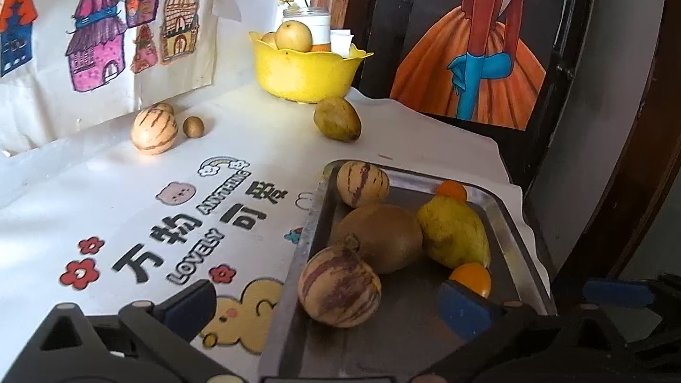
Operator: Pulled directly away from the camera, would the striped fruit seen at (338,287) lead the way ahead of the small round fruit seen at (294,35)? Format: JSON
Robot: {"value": "no"}
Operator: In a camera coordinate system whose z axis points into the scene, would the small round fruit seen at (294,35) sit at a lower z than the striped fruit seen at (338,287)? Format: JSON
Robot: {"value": "no"}
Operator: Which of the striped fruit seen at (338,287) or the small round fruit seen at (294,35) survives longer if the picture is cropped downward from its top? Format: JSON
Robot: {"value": "the striped fruit"}
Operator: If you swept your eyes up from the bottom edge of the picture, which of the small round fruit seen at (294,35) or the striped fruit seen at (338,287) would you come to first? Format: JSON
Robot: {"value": "the striped fruit"}
